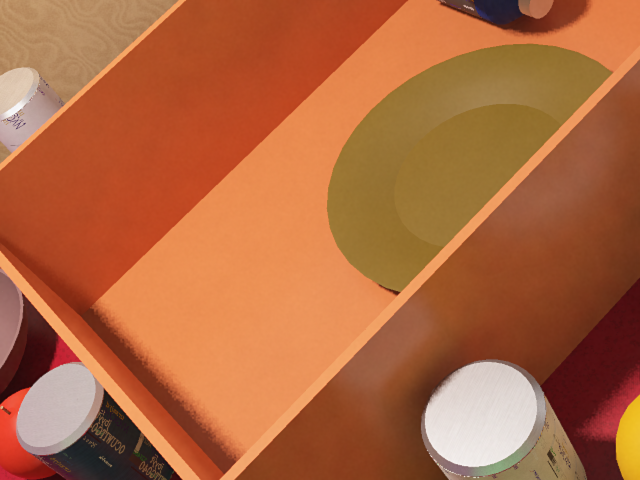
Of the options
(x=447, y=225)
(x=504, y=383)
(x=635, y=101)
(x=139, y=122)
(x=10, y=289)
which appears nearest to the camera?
(x=504, y=383)

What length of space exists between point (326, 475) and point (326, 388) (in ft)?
0.215

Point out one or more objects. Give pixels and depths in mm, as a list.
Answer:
- can [496, 427]: 579 mm

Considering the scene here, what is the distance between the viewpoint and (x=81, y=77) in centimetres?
151.2

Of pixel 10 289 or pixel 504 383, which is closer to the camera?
pixel 504 383

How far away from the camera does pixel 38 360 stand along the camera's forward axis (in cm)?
93.8

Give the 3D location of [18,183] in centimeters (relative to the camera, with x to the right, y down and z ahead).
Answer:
(-24.7, -4.6, 84.9)

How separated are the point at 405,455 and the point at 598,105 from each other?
244 mm

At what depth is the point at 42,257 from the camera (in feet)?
2.931

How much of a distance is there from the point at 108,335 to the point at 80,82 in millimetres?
700

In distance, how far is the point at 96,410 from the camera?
0.720 meters

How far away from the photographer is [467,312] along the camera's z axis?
62.1 cm

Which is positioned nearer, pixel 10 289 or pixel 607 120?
pixel 607 120

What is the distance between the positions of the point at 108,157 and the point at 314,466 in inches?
15.69

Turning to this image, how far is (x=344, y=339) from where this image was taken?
31.53 inches

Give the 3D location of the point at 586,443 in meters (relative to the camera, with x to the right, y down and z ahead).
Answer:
(0.173, 0.132, 0.671)

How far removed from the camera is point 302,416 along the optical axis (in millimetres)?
570

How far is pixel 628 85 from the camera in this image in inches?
24.43
